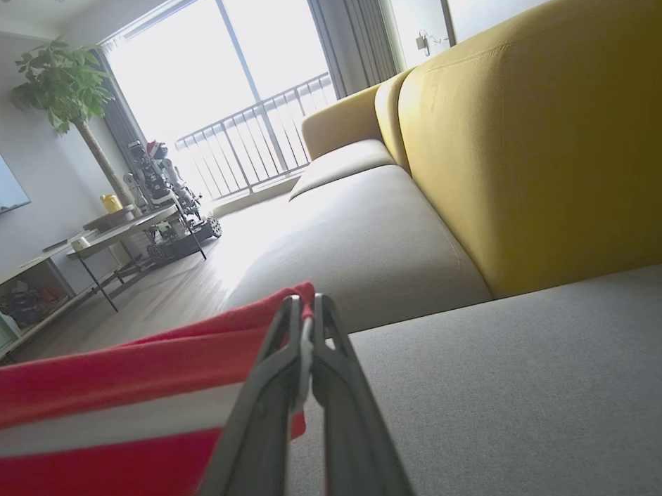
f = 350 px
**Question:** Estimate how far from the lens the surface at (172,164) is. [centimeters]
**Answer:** The surface at (172,164) sits about 295 cm away.

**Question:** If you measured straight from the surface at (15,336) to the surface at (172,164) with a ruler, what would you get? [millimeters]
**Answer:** My estimate is 1738 mm.

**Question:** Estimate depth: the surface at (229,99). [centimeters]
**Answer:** Roughly 387 cm from the viewpoint.

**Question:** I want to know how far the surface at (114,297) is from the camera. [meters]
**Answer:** 2.51 m.

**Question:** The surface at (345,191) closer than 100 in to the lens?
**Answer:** yes

